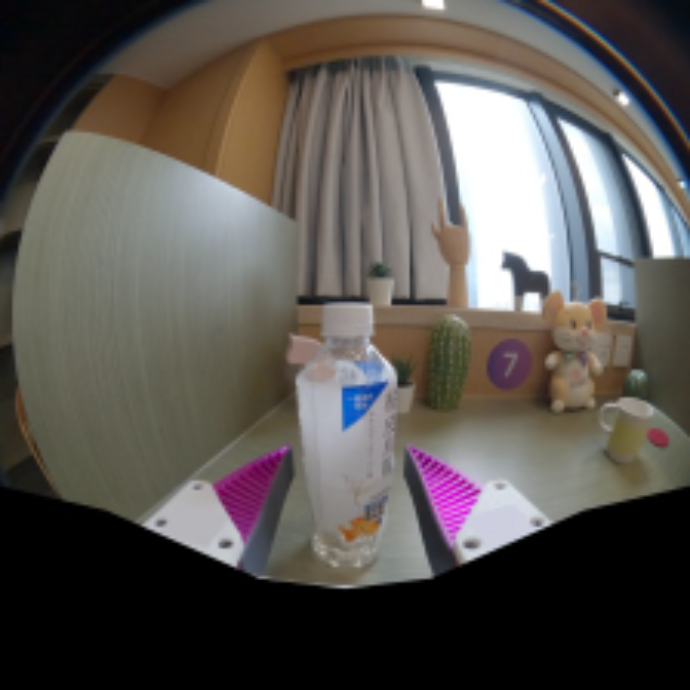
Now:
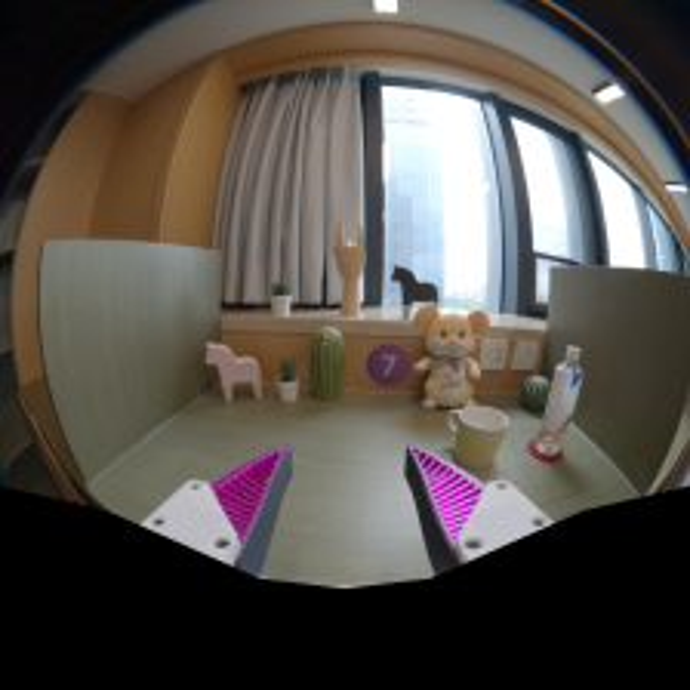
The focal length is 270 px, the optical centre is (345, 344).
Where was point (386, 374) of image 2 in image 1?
[506, 375]
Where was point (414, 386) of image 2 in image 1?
[534, 388]
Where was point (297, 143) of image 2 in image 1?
[366, 125]
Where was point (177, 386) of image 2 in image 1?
[245, 395]
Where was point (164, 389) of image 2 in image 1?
[228, 399]
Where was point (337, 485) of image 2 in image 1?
hidden
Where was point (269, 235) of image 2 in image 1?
[344, 220]
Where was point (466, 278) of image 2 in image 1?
hidden
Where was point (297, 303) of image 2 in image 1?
hidden
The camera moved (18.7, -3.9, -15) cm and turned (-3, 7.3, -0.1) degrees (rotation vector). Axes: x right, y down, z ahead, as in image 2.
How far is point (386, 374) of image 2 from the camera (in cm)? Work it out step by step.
Match in image 1: (506, 375)
Lens distortion: too large to triangulate
Depth ≈ 73.3 cm
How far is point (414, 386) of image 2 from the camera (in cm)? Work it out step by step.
Match in image 1: (534, 388)
Lens distortion: too large to triangulate
Depth ≈ 73.2 cm
